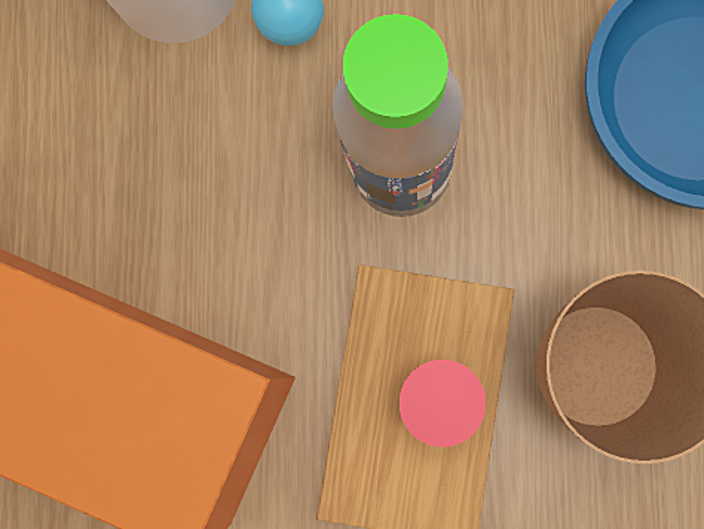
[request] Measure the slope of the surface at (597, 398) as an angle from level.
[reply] approximately 0°
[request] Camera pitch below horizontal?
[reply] approximately 82°
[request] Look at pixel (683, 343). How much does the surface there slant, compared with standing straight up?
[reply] approximately 6°
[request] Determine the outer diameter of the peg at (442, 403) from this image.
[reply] approximately 3.3 centimetres
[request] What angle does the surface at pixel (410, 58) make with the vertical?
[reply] approximately 90°
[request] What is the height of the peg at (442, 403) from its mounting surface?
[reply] approximately 2.8 centimetres
